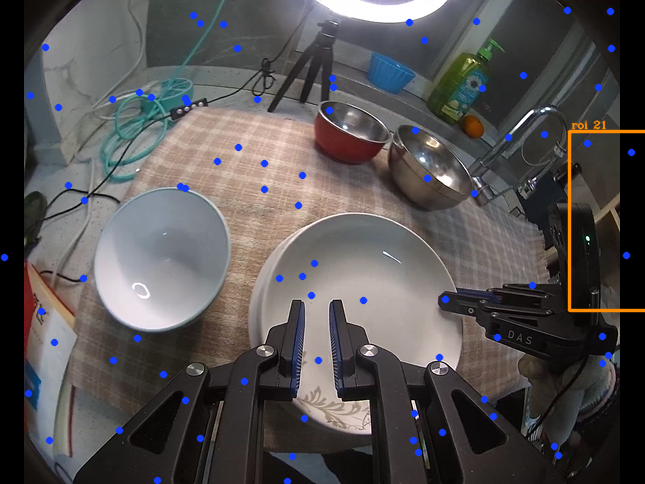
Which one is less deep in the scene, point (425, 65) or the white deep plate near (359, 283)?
The white deep plate near (359, 283)
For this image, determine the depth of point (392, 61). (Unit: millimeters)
408 mm
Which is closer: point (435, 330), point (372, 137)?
Point (435, 330)
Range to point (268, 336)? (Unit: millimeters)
92 mm
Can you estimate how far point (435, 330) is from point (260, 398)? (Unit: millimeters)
185 mm
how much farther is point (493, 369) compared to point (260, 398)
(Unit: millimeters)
174 mm
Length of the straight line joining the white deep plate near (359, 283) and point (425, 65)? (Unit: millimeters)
627 mm
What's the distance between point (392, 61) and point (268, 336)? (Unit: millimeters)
625 mm
